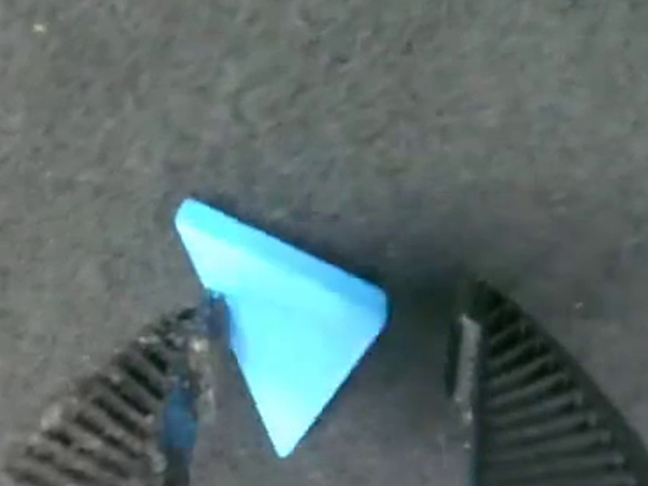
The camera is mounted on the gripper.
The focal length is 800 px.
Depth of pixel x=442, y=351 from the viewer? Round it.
About 5 inches.

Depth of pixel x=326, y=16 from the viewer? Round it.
About 4 inches.

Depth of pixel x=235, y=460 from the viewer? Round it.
About 6 inches.

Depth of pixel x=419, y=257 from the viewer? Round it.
About 5 inches.

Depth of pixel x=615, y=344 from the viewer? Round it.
About 5 inches.

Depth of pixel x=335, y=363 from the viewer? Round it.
About 5 inches.

